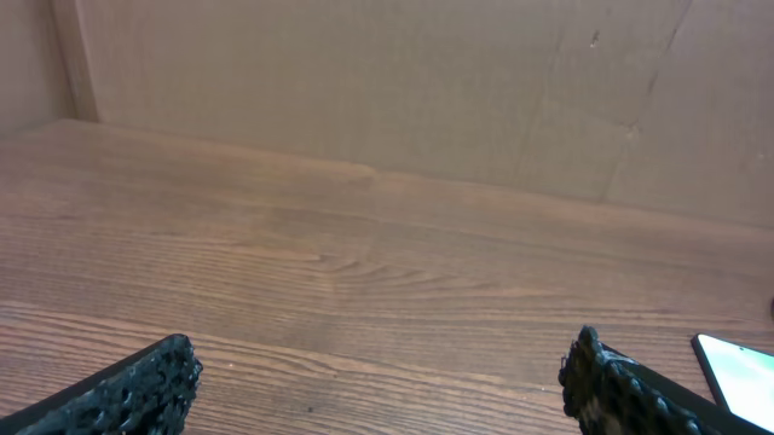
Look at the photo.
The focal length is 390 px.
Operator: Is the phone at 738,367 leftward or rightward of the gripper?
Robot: Right.
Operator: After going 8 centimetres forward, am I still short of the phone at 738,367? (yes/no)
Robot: Yes.
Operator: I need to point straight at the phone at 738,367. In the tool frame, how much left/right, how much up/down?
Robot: 30.2 centimetres right; 19.1 centimetres down.
